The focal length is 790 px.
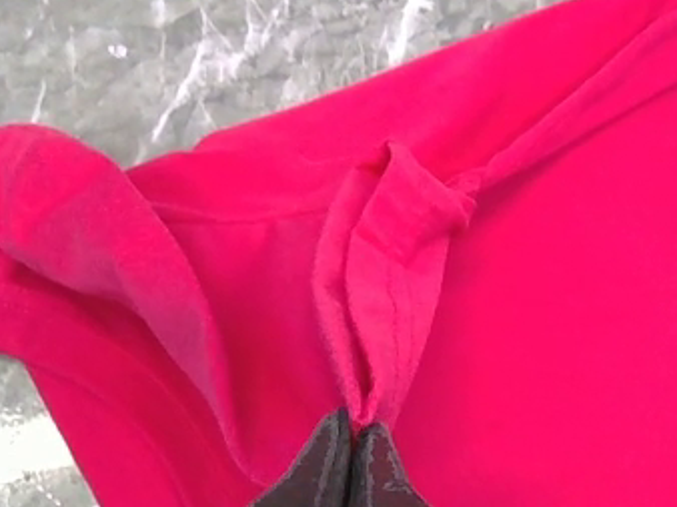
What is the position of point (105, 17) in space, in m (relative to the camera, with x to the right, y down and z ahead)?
(-0.099, -0.100, 0.355)

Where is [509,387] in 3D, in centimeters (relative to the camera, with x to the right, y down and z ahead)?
(7.6, 6.0, 34.2)

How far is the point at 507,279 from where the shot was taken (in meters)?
0.36

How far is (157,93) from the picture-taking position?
35.0cm

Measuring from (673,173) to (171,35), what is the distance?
0.25 m

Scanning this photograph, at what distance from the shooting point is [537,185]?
37.8 centimetres

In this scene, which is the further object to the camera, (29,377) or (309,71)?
(309,71)

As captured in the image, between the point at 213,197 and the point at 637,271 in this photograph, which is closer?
the point at 213,197

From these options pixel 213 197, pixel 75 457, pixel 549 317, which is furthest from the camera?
pixel 549 317

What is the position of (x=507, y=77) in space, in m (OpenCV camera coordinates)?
(0.083, -0.085, 0.388)

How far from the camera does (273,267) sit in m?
0.32

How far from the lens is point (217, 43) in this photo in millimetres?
364

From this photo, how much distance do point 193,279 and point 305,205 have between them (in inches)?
2.92

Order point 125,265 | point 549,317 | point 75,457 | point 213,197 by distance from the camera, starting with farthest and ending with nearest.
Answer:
point 549,317, point 213,197, point 75,457, point 125,265

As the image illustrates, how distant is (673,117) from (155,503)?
32.0 cm

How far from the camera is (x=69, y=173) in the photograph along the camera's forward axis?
0.899 ft

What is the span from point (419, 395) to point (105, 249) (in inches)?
5.61

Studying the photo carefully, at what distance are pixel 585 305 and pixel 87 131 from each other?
234 millimetres

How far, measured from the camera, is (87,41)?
1.148 feet

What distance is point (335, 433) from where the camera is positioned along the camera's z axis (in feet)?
0.43

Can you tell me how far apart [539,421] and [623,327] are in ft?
0.22

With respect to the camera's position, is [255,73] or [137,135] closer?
[137,135]

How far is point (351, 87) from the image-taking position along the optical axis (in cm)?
36.9
